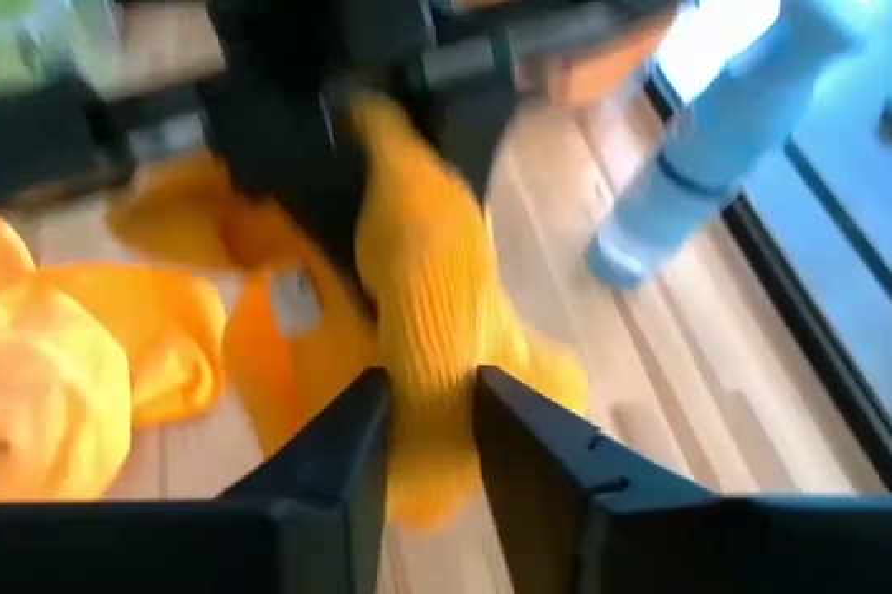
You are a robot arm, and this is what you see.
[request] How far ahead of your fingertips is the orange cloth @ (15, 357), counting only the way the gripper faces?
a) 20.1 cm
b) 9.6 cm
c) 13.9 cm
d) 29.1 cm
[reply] a)
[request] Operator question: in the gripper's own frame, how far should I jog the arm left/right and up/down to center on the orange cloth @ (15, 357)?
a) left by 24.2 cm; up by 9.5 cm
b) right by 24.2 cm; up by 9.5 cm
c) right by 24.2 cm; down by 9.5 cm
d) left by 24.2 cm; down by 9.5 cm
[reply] d)
